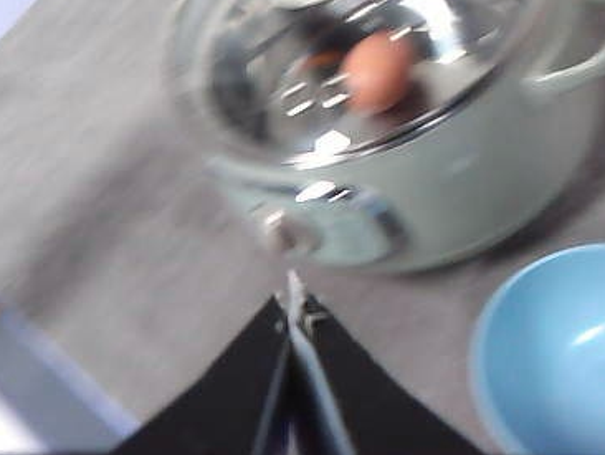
the brown egg at pixel (377, 63) aperture needed (cm):
4.1
distance from camera to the brown egg at pixel (377, 63) (cm):
46.0
the lid at pixel (374, 0) depth from viewpoint (cm):
50.9
